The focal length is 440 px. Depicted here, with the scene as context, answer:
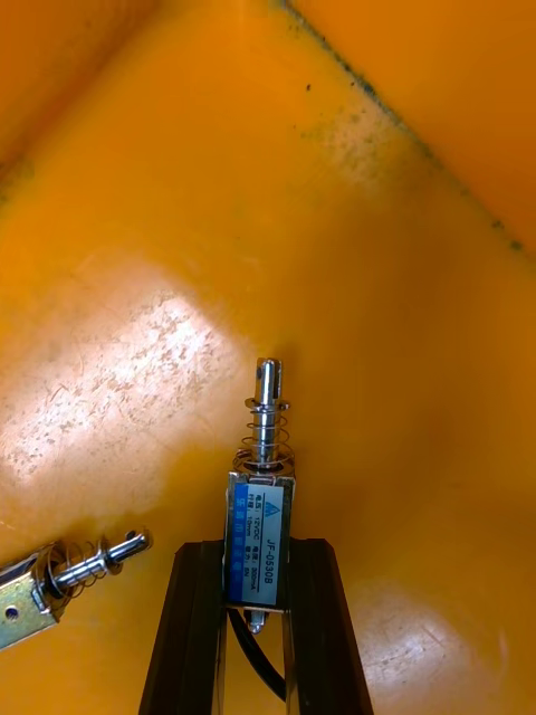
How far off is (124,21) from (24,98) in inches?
1.08

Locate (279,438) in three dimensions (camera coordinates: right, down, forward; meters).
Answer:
(0.005, 0.021, 0.099)

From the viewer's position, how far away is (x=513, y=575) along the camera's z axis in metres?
0.10

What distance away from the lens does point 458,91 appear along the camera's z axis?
80 millimetres

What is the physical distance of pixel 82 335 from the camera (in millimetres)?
104

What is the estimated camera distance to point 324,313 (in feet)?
0.33

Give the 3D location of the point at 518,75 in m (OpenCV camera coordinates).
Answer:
(0.042, -0.043, 0.069)

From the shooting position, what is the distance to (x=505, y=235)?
99 mm

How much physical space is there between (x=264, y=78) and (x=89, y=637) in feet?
0.46

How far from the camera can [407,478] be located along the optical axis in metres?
0.10

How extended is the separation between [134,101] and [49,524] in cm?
10.3

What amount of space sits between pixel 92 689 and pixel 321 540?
2.88 inches

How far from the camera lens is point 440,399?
0.10 metres

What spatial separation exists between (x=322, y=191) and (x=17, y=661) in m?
0.14

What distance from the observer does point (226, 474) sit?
105 millimetres

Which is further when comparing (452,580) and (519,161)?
(452,580)

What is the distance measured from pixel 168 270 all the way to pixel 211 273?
0.01m

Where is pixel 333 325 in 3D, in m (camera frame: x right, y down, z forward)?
(0.018, -0.005, 0.101)

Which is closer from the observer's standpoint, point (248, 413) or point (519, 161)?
point (519, 161)

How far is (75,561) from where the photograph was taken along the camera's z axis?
102 millimetres
